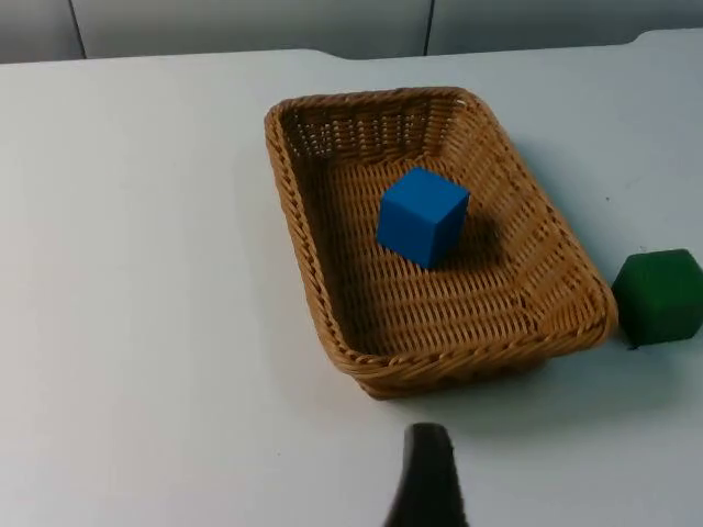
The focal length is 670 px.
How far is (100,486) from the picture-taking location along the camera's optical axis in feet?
1.37

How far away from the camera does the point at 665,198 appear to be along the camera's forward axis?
2.087 ft

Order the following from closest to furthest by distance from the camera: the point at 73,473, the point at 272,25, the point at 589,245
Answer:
the point at 73,473, the point at 589,245, the point at 272,25

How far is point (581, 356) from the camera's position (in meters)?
0.51

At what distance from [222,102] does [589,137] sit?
380mm

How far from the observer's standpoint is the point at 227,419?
45.2 cm

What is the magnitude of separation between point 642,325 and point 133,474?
367 millimetres

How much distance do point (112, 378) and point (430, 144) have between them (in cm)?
35.2

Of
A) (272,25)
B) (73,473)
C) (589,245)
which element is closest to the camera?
(73,473)

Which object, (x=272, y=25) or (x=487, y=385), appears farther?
(x=272, y=25)

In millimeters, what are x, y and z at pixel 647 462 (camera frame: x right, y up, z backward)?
(193, -124, -449)

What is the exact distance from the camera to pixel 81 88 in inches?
27.69

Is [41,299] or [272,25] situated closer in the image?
[41,299]

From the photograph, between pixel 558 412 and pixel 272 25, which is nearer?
pixel 558 412

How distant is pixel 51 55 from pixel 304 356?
542mm

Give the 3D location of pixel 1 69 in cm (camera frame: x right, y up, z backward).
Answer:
(-37.4, 21.8, -71.9)

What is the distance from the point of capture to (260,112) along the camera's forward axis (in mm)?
693

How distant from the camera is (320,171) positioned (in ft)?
2.03

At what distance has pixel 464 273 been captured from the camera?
542mm

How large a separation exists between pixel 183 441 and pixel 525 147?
43.8 cm

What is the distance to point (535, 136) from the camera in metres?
0.69

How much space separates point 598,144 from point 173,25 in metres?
0.49

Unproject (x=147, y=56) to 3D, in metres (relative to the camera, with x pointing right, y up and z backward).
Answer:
(-0.247, 0.261, -0.809)
